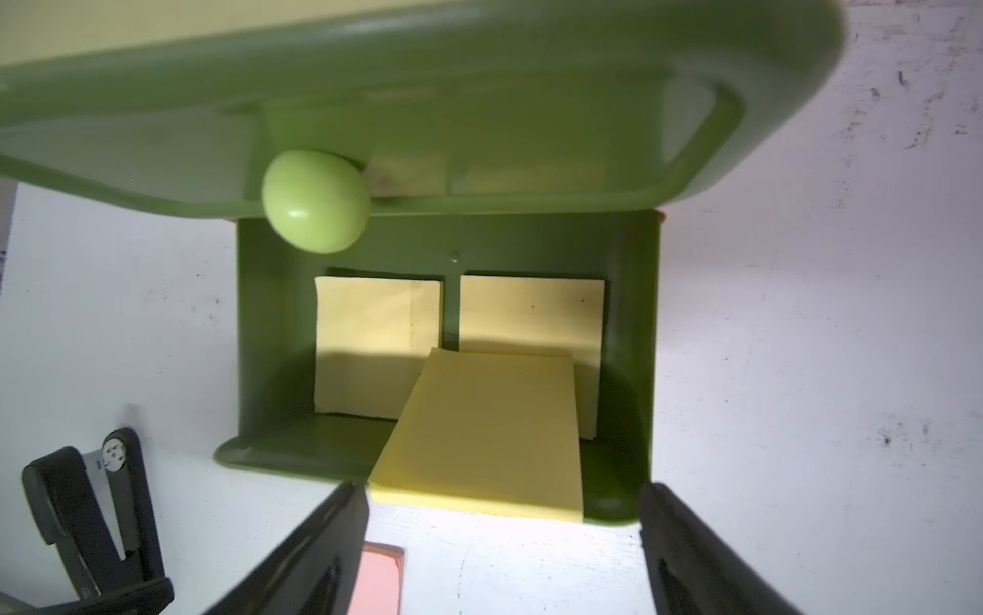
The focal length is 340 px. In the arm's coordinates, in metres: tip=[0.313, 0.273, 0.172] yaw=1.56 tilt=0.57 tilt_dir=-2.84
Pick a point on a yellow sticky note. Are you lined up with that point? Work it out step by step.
Yellow sticky note: pixel (493, 406)
Where the gripper would land: (536, 398)
Gap right in the image ~ -0.014 m
Gap up in the image ~ 0.012 m, ignoring height (the point only appears below the landing spot because of the viewpoint)
Image right, in the arm's axes = (cos(yaw), sin(yaw)) = (cos(1.56), sin(1.56)) = (0.011, 1.000)
Image up, in the arm's axes = (-sin(yaw), cos(yaw)) = (-1.000, 0.011)
Move = gap right * image right + gap up * image up = -0.014 * (0.011, 1.000) + 0.012 * (-1.000, 0.011) = (-0.012, -0.014) m
Target = tip + move = (0.313, 0.273) + (-0.012, -0.014) = (0.301, 0.259) m
Length of the move = sqrt((-0.012)**2 + (-0.014)**2) = 0.018 m
Lined up (within 0.02 m)? 0.018 < 0.02, so yes
